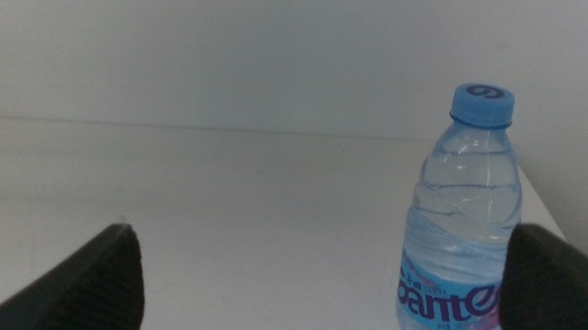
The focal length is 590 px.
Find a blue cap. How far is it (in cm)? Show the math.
Location: (482, 102)
Edge pixels: (453, 101), (513, 110)
Span in pixels = √((513 − 453)² + (110 − 101)²) = 61 px
Real span ≈ 3.0 cm
Depth = focal length × real span / span in pixels = 590 × 3.0 / 61 = 29.0 cm
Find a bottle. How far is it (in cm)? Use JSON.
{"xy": [462, 218], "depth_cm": 32.5}
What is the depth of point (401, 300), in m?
0.37
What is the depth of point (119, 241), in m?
0.11
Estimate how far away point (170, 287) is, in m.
0.41
